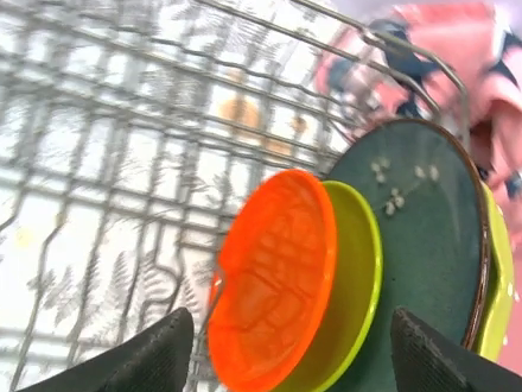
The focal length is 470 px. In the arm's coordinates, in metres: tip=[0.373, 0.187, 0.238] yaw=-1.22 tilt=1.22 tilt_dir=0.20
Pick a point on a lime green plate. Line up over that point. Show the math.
Lime green plate: at (332, 352)
Going straight down, the gripper lands at: (182, 368)
Gap right in the picture ~ 0.069 m
Gap up in the picture ~ 0.003 m
Picture right, in the arm's axes = (cos(yaw), sin(yaw)) = (cos(-1.22), sin(-1.22)) = (0.344, -0.939)
Picture up, in the arm's axes = (-sin(yaw), cos(yaw)) = (0.939, 0.344)
Move = gap right * picture right + gap up * picture up = 0.069 * (0.344, -0.939) + 0.003 * (0.939, 0.344) = (0.027, -0.064) m
Target = tip + move = (0.373, 0.187) + (0.027, -0.064) = (0.400, 0.123) m
Distance to move = sqrt(0.027**2 + (-0.064)**2) = 0.069 m
Lined up already (within 0.02 m)? 0.069 >= 0.02, so no
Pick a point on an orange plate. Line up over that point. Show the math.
Orange plate: at (277, 260)
Going straight down, the gripper lands at: (182, 368)
Gap right in the picture ~ 0.050 m
Gap up in the picture ~ 0.069 m
Picture right, in the arm's axes = (cos(yaw), sin(yaw)) = (cos(-1.22), sin(-1.22)) = (0.344, -0.939)
Picture up, in the arm's axes = (-sin(yaw), cos(yaw)) = (0.939, 0.344)
Move = gap right * picture right + gap up * picture up = 0.050 * (0.344, -0.939) + 0.069 * (0.939, 0.344) = (0.082, -0.023) m
Target = tip + move = (0.373, 0.187) + (0.082, -0.023) = (0.455, 0.164) m
Distance to move = sqrt(0.082**2 + (-0.023)**2) = 0.085 m
Lined up already (within 0.02 m)? 0.085 >= 0.02, so no
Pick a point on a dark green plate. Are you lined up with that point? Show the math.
Dark green plate: at (434, 239)
Going straight down, the gripper lands at: (182, 368)
Gap right in the picture ~ 0.107 m
Gap up in the picture ~ 0.060 m
Picture right, in the arm's axes = (cos(yaw), sin(yaw)) = (cos(-1.22), sin(-1.22)) = (0.344, -0.939)
Picture up, in the arm's axes = (-sin(yaw), cos(yaw)) = (0.939, 0.344)
Move = gap right * picture right + gap up * picture up = 0.107 * (0.344, -0.939) + 0.060 * (0.939, 0.344) = (0.093, -0.080) m
Target = tip + move = (0.373, 0.187) + (0.093, -0.080) = (0.466, 0.107) m
Distance to move = sqrt(0.093**2 + (-0.080)**2) = 0.123 m
Lined up (within 0.02 m)? 0.123 >= 0.02, so no
